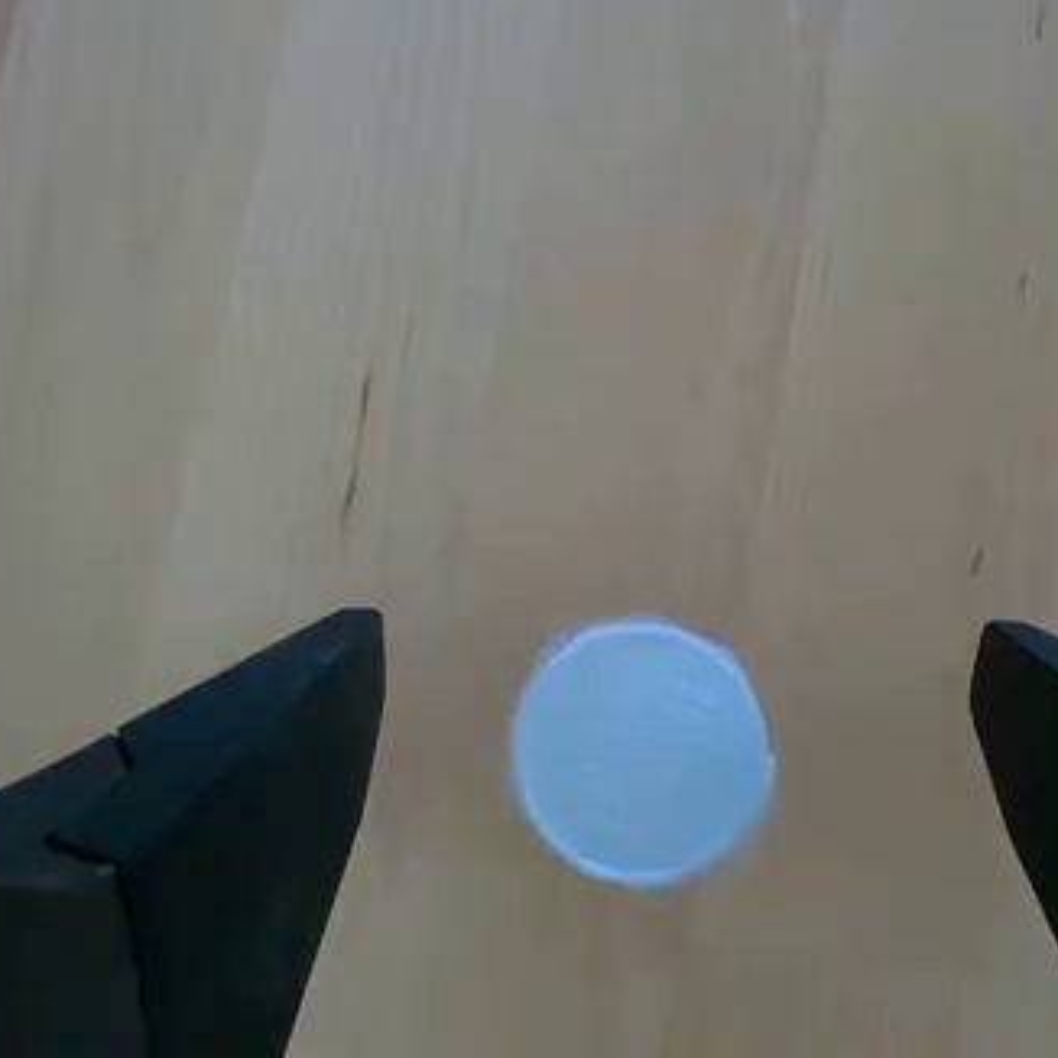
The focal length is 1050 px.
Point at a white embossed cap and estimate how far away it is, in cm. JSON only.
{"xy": [637, 722], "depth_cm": 10.9}
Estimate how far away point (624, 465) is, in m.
0.171
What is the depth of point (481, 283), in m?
0.174
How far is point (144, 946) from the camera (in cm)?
6.1
